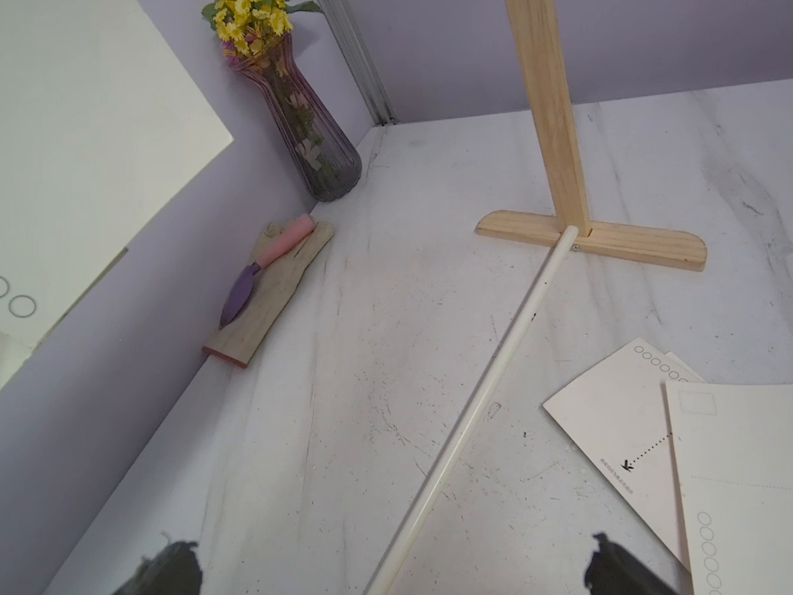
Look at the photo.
[INFO] gripper advance to level with the thin white rod at [375, 592] (centimetres): 12.7
[INFO] the thin white rod at [375, 592] offset left or right (centimetres; count right as positive): -1.9
